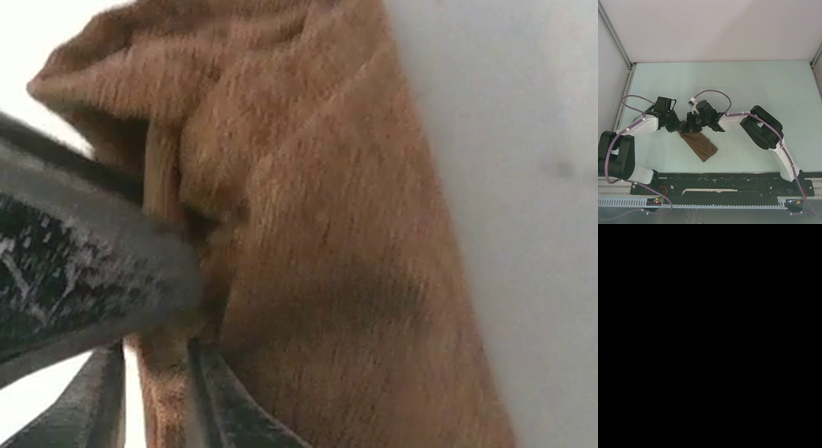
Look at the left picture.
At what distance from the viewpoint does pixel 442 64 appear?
118 millimetres

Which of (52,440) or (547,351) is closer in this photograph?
(52,440)

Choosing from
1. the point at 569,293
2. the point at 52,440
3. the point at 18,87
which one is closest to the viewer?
the point at 52,440

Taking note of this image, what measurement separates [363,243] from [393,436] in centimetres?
3.0

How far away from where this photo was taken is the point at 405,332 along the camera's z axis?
118 mm

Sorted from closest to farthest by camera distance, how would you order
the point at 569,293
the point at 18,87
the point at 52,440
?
the point at 52,440
the point at 569,293
the point at 18,87

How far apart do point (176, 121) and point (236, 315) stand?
0.106ft

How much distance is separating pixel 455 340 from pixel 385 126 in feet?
0.109

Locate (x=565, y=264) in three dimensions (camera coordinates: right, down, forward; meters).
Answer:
(0.035, 0.006, 0.110)

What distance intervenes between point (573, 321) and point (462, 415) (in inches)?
0.83

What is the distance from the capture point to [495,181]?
11.5 centimetres

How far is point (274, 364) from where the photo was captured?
4.84 inches

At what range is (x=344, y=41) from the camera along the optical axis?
4.62 inches

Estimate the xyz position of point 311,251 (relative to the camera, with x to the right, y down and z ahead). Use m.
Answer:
(0.001, 0.004, 0.115)

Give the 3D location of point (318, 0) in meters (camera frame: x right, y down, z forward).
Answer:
(0.002, -0.035, 0.125)

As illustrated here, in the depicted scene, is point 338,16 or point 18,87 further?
point 18,87

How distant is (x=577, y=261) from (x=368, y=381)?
3.4 cm

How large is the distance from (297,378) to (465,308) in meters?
0.027

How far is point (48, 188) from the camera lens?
0.309 feet

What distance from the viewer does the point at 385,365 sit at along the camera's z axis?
0.390ft

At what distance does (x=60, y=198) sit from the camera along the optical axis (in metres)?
0.095

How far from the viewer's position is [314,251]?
0.379ft
